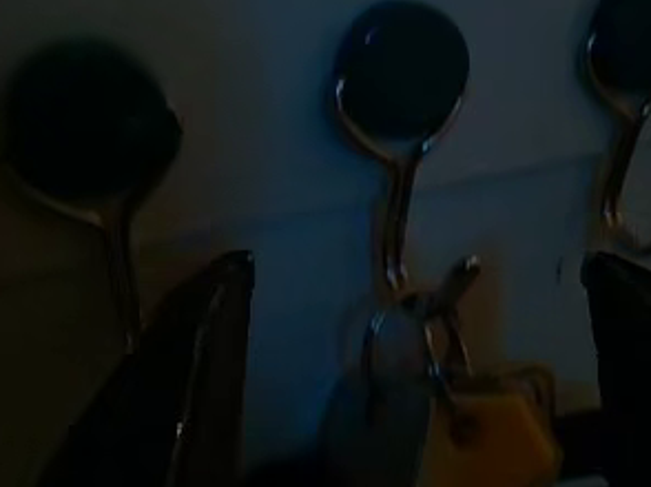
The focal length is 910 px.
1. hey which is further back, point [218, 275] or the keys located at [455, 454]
The keys located at [455, 454].
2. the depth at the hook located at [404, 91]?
Approximately 12.3 centimetres.
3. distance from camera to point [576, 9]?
Approximately 13.4 centimetres.
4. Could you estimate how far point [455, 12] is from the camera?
Approximately 12.6 centimetres.
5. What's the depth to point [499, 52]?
Approximately 13.1 centimetres.
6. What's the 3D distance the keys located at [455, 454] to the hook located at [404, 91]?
Approximately 5.0 centimetres.
